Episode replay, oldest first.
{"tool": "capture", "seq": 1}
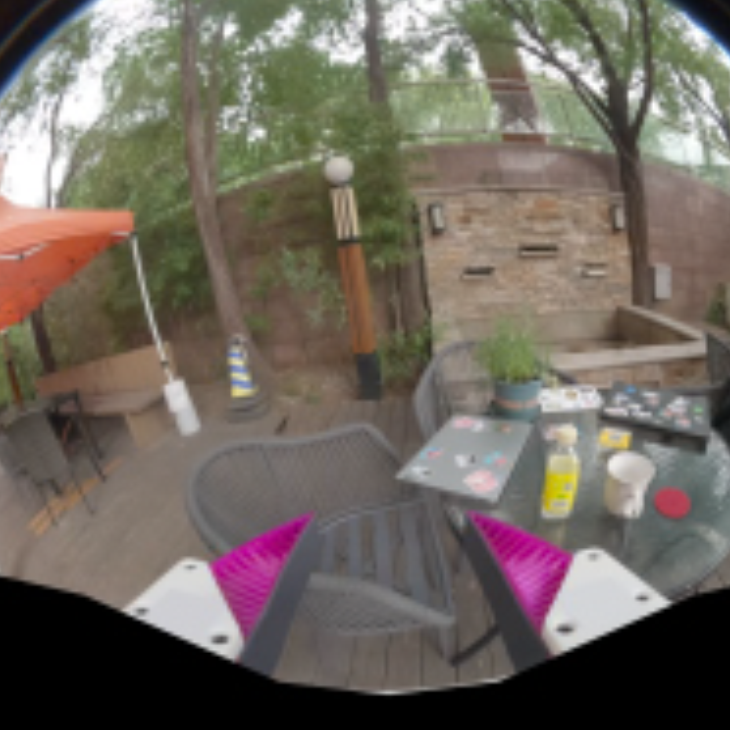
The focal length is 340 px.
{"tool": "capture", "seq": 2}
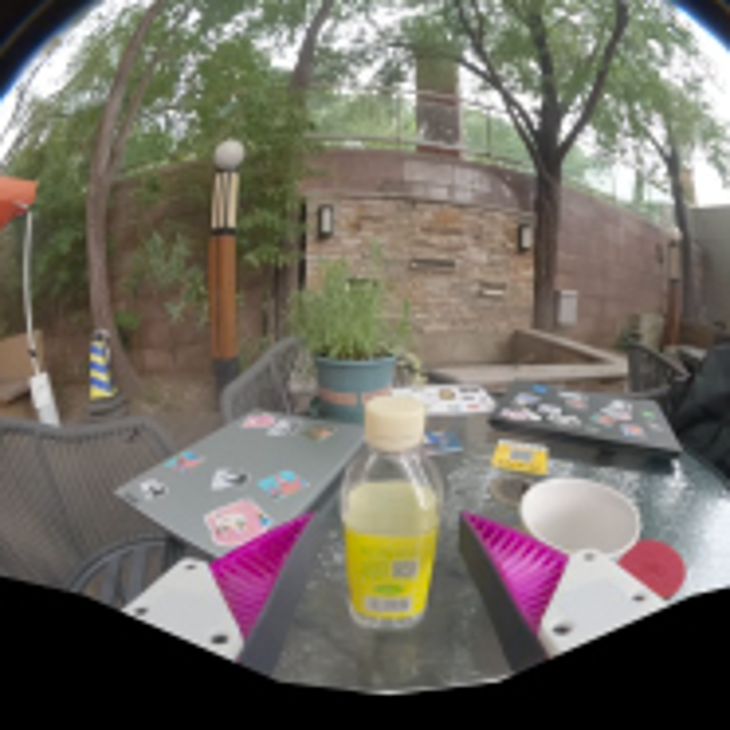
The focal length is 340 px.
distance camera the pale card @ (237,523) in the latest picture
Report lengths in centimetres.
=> 28
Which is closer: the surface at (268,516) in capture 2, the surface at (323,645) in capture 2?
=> surface at (323,645) in capture 2
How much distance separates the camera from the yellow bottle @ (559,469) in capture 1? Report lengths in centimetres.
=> 46
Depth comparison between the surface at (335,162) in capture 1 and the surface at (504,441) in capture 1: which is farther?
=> surface at (335,162) in capture 1
